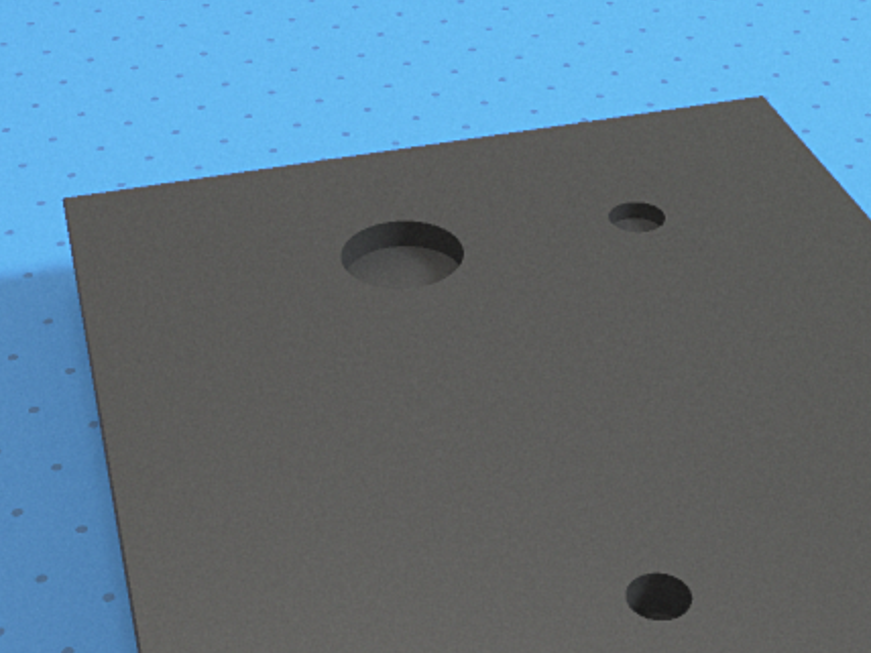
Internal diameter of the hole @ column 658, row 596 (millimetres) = 9 millimetres
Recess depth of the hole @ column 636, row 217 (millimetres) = 3 millimetres
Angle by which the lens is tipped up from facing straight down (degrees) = 54°
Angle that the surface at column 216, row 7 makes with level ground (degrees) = 0°
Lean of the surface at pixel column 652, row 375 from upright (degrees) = 90°
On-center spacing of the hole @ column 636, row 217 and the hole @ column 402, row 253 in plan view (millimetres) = 43 millimetres
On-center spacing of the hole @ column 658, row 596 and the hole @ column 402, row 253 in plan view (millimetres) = 90 millimetres
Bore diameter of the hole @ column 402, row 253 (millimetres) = 21 millimetres
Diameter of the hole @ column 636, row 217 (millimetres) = 10 millimetres
